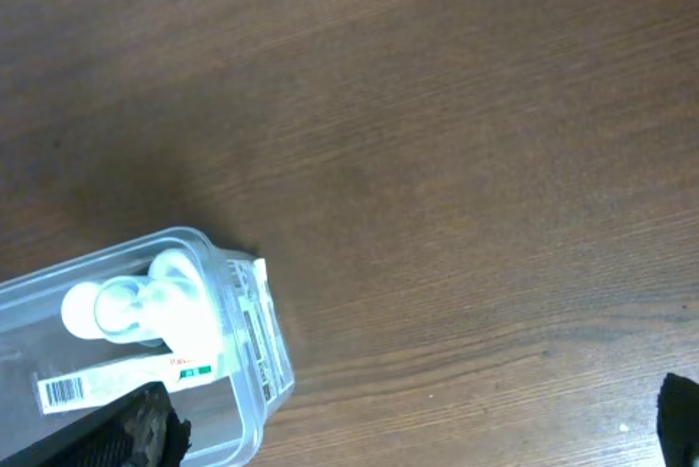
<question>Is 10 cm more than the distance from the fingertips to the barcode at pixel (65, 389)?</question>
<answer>Nope</answer>
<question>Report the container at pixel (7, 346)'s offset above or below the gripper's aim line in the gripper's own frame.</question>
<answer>It's 0.162 m down.</answer>
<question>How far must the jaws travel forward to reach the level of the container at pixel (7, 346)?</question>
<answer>It's 0.227 m.</answer>
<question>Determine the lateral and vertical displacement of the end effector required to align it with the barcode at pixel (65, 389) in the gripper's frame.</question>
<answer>You'd move 0.218 m left and 0.146 m down.</answer>
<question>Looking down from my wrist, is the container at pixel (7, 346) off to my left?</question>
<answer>Yep</answer>
